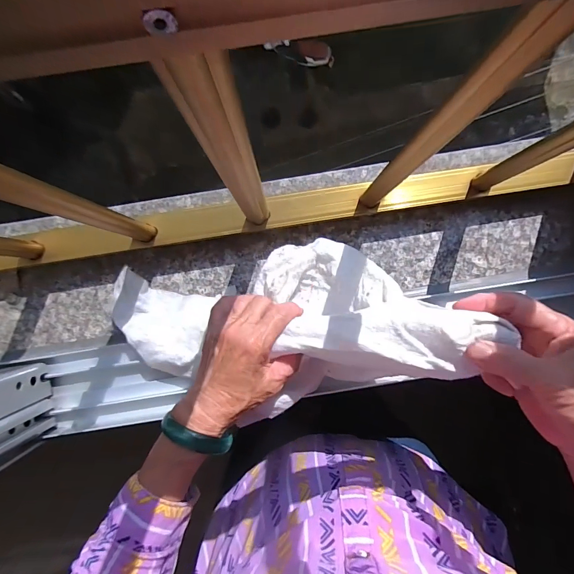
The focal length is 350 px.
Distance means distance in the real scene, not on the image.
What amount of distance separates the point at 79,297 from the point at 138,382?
123 mm

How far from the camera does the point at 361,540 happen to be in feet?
0.814

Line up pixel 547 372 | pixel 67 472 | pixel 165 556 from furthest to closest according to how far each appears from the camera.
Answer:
pixel 67 472 → pixel 165 556 → pixel 547 372

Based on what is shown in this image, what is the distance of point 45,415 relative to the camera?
1.179 feet

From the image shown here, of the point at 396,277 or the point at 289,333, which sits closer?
the point at 289,333

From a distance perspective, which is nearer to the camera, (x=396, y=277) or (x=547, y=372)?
(x=547, y=372)

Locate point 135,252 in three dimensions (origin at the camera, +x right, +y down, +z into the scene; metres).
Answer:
(-0.177, -0.040, 0.403)

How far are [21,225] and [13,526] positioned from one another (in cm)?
160.8

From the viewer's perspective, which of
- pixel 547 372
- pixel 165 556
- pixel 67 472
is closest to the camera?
pixel 547 372

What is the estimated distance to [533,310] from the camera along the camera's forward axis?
255 mm

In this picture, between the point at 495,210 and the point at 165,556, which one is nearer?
the point at 165,556

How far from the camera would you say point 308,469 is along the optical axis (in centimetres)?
36.2

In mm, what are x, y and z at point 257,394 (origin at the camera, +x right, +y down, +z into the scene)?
(-25, 93, 299)

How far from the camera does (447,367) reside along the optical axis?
0.871 feet

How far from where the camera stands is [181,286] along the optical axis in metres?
0.406

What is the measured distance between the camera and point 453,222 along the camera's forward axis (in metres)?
0.408

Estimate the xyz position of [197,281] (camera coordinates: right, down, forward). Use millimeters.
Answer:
(-105, -7, 406)

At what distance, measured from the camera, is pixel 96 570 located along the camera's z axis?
0.259 meters

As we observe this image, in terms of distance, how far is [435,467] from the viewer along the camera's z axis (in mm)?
413

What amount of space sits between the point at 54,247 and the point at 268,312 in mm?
265

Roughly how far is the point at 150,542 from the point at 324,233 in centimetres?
33.1

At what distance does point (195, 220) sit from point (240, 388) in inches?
7.82

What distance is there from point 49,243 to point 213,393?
0.258 metres
